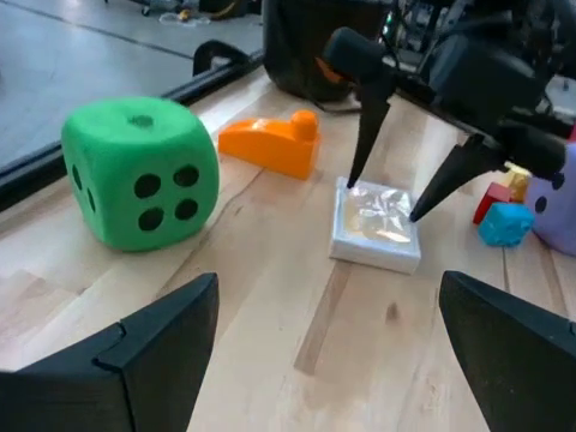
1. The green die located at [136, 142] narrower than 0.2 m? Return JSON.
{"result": true}
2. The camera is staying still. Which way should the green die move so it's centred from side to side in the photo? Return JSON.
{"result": "right"}
